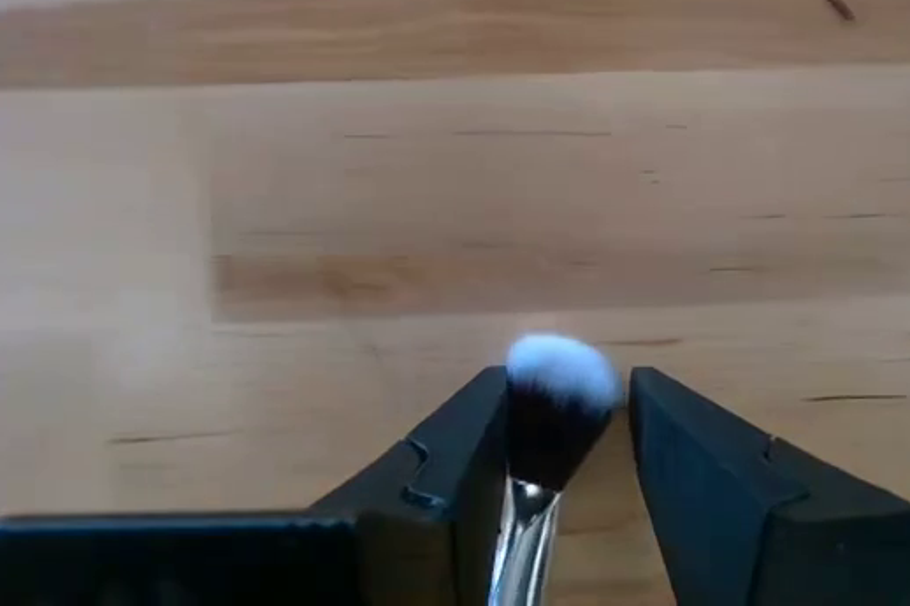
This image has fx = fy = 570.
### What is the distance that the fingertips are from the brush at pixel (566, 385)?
That's about 8 millimeters.

